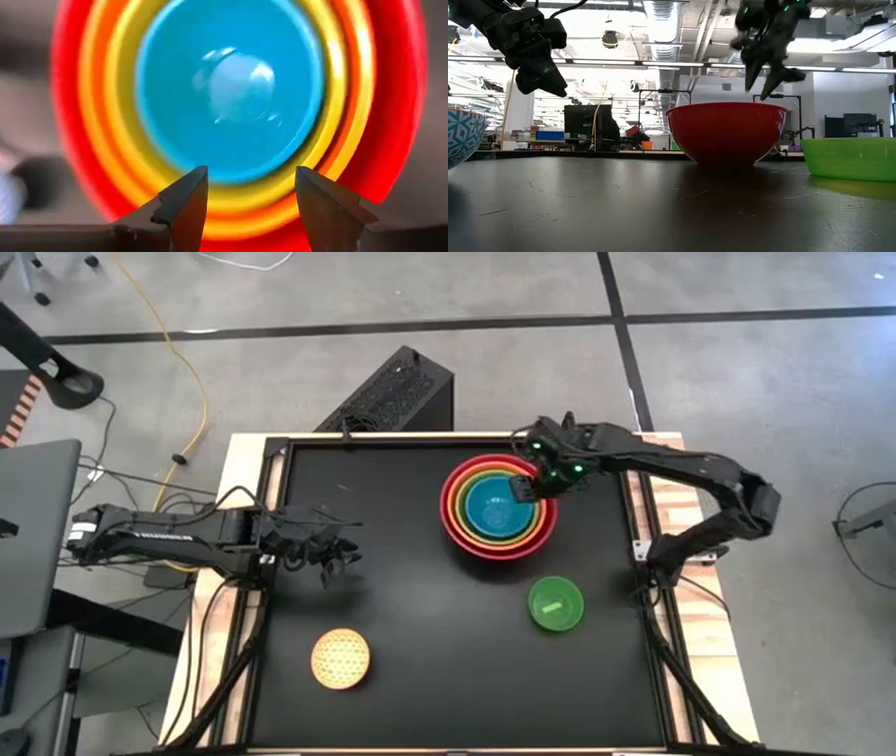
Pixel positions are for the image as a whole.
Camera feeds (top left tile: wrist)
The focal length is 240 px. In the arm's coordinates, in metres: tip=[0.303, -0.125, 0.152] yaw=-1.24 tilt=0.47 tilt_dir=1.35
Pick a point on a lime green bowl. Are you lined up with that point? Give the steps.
Lime green bowl: at (116, 112)
Where the gripper would land: (285, 146)
Error right in the picture ~ -0.147 m
Error up in the picture ~ 0.026 m
Picture right, in the arm's axes = (cos(yaw), sin(yaw)) = (cos(-1.24), sin(-1.24)) = (0.325, -0.946)
Picture up, in the arm's axes = (-sin(yaw), cos(yaw)) = (0.946, 0.325)
Move = error right * picture right + error up * picture up = -0.147 * (0.325, -0.946) + 0.026 * (0.946, 0.325) = (-0.023, 0.148) m
New position = tip + move = (0.303, -0.125) + (-0.023, 0.148) = (0.280, 0.023) m
Length of the move = sqrt((-0.023)**2 + 0.148**2) = 0.150 m
Lined up (within 0.02 m)? 0.150 >= 0.02, so no
